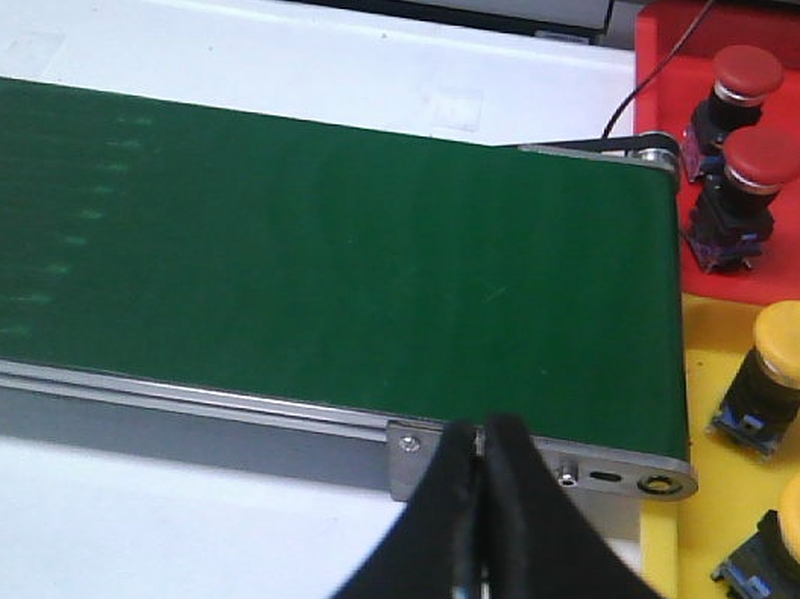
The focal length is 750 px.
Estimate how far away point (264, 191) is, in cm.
33.4
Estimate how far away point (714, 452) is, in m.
0.34
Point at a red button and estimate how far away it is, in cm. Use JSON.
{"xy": [749, 70], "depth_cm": 39.4}
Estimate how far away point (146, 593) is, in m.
0.29
